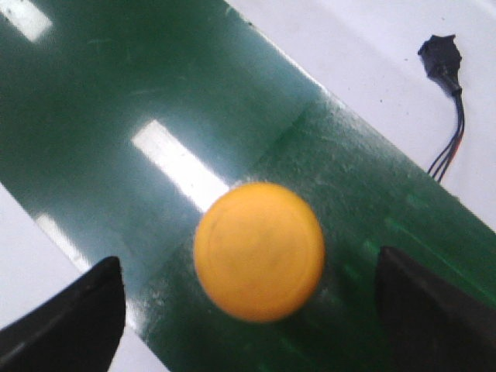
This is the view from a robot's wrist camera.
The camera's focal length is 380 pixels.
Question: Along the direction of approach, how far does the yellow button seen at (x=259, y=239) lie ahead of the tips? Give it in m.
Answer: 0.009 metres.

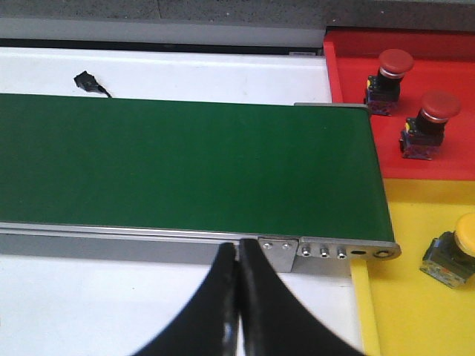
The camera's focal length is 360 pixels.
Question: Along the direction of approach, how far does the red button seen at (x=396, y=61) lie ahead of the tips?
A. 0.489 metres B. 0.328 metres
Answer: B

